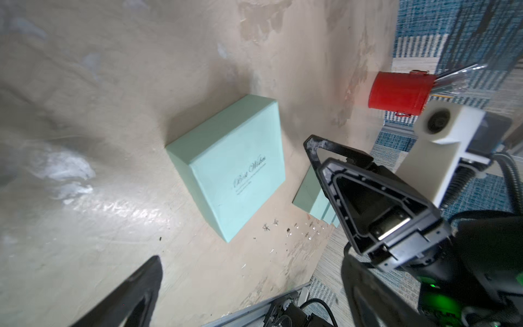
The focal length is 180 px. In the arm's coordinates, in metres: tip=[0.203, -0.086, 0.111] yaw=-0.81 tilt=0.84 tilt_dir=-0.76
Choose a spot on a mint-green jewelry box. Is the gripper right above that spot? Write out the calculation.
Mint-green jewelry box: at (227, 156)
Where the gripper would land: (177, 196)
Error right in the image ≈ 0.026 m
Error up in the image ≈ 0.035 m
Image right, in the arm's axes = (cos(yaw), sin(yaw)) = (cos(-0.81), sin(-0.81)) = (0.689, -0.724)
Image up, in the arm's axes = (-sin(yaw), cos(yaw)) = (0.724, 0.689)
Move = error right × image right + error up × image up = 0.026 × (0.689, -0.724) + 0.035 × (0.724, 0.689) = (0.043, 0.005) m
Target = tip + move = (0.203, -0.086) + (0.043, 0.005) = (0.246, -0.081) m
Length of the move = √(0.043² + 0.005²) = 0.043 m
Lined up (within 0.02 m)? 0.043 ≥ 0.02, so no
